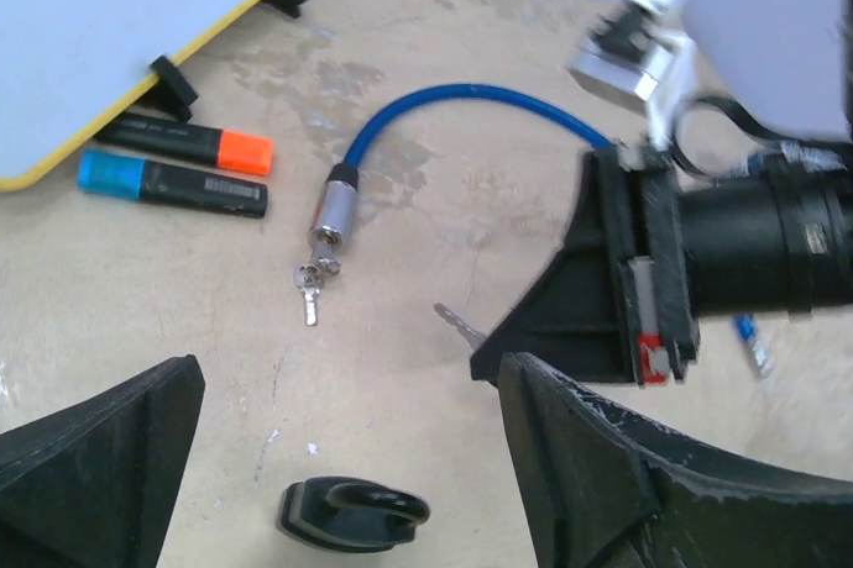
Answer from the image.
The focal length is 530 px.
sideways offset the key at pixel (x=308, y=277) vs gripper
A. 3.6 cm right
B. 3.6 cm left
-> B. 3.6 cm left
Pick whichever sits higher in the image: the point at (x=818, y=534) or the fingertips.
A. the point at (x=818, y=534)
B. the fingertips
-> B. the fingertips
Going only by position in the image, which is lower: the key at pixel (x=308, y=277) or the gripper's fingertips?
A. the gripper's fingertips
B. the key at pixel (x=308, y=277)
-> A. the gripper's fingertips
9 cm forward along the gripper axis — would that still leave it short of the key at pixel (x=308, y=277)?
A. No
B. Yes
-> B. Yes
